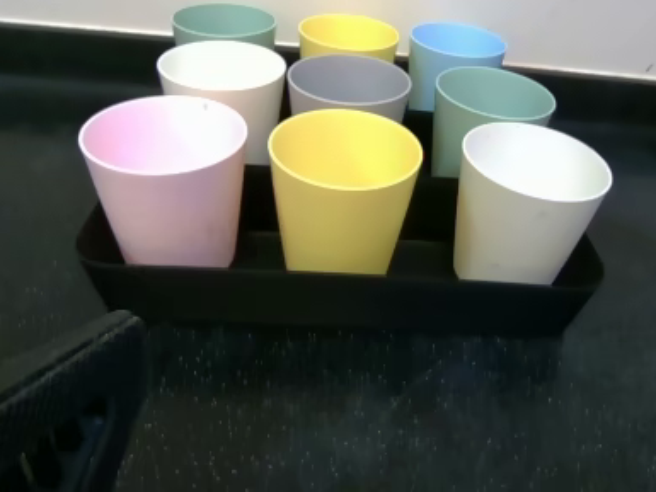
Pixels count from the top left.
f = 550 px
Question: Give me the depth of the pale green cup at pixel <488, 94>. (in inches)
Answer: Measured from the camera, the pale green cup at pixel <488, 94> is 15 in away.

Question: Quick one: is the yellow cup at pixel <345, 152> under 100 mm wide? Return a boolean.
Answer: True

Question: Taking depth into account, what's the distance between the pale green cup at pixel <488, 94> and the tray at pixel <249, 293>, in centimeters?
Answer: A straight line from the pale green cup at pixel <488, 94> to the tray at pixel <249, 293> would be 22 cm long.

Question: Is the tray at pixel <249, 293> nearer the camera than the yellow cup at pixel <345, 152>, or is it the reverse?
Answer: Checking the tray at pixel <249, 293> against the yellow cup at pixel <345, 152>, the one with less depth is the tray.

